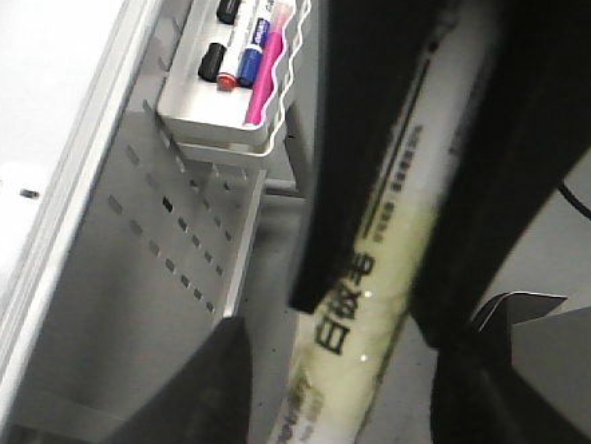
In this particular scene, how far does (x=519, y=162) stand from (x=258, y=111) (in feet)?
1.428

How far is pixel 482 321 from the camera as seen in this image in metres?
1.037

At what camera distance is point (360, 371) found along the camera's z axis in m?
0.116

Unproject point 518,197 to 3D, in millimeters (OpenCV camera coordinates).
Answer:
(34, -4, 99)

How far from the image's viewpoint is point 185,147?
55.9cm

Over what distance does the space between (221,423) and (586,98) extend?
2.66 inches

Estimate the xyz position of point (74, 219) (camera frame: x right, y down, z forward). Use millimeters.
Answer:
(-104, -1, 323)

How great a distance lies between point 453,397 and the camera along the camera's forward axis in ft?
0.333

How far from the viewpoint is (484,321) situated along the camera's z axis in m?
1.020

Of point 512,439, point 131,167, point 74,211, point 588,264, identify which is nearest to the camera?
point 512,439

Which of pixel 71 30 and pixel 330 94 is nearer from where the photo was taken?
pixel 330 94

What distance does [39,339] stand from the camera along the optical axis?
0.310 metres

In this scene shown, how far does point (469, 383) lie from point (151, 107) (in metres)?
0.452

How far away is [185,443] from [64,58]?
0.993 feet

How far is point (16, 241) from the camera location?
310 mm

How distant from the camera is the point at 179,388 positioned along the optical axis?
8.8 centimetres

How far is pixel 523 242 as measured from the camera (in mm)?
1169

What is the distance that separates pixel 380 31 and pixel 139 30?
30.4 cm

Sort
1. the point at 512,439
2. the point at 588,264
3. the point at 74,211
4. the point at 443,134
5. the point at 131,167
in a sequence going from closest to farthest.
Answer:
1. the point at 512,439
2. the point at 443,134
3. the point at 74,211
4. the point at 131,167
5. the point at 588,264

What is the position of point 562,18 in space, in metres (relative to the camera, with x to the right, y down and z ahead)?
(0.036, -0.028, 0.086)

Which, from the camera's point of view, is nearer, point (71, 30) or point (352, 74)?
point (352, 74)

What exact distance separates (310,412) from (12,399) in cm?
21.5

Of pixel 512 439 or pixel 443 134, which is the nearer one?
pixel 512 439
